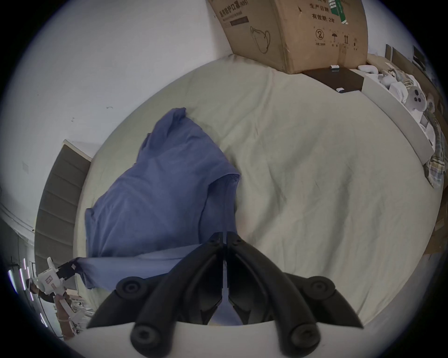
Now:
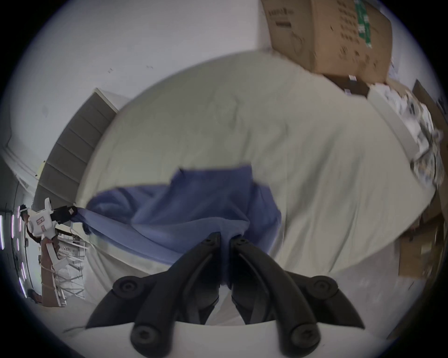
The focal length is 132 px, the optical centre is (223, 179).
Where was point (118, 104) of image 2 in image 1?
[91, 152]
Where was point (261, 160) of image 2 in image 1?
hidden
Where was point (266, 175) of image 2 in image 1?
hidden
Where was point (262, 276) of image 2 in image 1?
on the gripper
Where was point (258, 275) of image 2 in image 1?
on the gripper
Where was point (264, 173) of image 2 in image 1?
hidden
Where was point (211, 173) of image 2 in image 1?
hidden
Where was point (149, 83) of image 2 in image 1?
[117, 124]
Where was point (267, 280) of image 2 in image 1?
on the gripper
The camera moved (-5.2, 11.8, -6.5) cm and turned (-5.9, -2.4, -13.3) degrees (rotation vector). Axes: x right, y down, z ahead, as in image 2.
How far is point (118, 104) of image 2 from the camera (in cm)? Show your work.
Match in image 1: (91, 152)
Lens distortion: too large to triangulate
Depth ~ 88.4 cm
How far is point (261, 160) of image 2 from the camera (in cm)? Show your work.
Match in image 1: hidden, so can't triangulate
Depth ~ 22.5 cm
